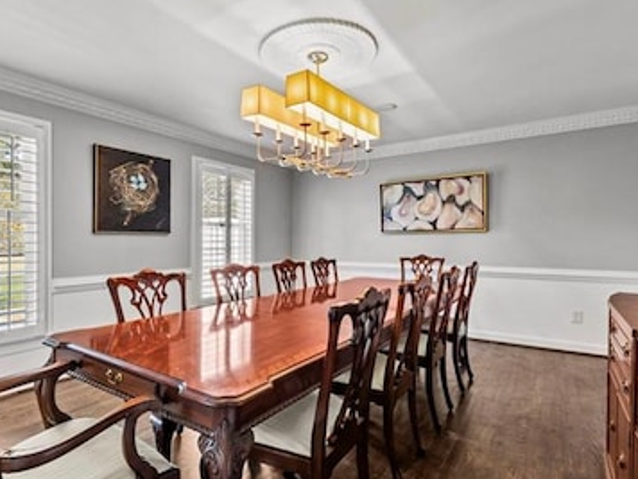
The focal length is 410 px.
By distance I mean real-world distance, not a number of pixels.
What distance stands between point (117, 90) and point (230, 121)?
3.86 ft

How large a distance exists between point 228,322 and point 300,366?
86 centimetres

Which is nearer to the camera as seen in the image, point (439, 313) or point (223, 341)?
point (223, 341)

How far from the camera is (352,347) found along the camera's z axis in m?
1.65

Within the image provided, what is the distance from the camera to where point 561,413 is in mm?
2952

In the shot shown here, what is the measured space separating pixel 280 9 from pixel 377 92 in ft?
5.01

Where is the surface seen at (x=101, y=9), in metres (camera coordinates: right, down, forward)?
(-1.23, -1.28, 2.23)

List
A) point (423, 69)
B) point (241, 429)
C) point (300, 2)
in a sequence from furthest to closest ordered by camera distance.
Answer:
point (423, 69)
point (300, 2)
point (241, 429)

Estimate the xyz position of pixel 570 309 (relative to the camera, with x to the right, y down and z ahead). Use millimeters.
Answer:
(2653, 752, 4465)

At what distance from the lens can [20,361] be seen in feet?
10.4

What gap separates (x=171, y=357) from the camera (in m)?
1.52

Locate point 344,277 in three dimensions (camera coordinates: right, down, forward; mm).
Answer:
(357, 567, 6031)

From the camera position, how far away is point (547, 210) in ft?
15.2

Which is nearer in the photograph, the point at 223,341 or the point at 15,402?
the point at 223,341

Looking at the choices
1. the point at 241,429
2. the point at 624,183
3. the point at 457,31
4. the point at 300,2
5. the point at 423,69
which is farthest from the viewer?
the point at 624,183

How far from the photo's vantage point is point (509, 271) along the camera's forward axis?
4.80 m

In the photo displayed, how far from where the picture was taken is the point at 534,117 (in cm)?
441

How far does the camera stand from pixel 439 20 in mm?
2423

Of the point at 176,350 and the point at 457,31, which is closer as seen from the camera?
the point at 176,350

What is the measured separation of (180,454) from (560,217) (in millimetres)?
4355

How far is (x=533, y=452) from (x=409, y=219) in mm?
3303

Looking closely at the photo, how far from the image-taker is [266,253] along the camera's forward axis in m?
5.89

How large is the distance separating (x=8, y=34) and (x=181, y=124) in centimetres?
198
